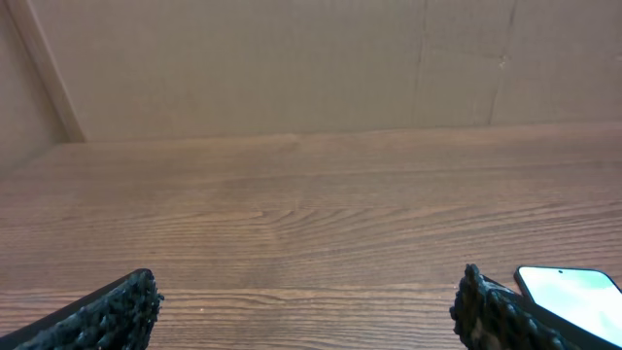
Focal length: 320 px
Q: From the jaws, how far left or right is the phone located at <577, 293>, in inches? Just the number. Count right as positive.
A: 8.9
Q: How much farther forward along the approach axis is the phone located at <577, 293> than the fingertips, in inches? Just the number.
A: 4.9
